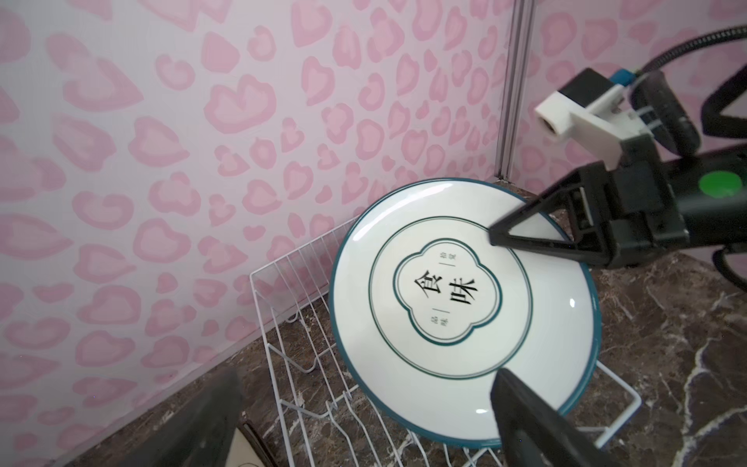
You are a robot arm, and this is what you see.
What's the left-right separation from the fingertips to the round plate near 447,307? (Unit: centimeters) Round it.

right 7

left/right distance from the fingertips to the rack near 335,429
(Unit: centimeters) Round it.

left 4

Robot, how far up or down in your own frame do you need to shift to line up with the rack near 335,429? (Unit: centimeters) Round it.

down 33

How much more must the gripper move forward for its fingers to be level with the round plate near 447,307? (Unit: centimeters) Round it.

11

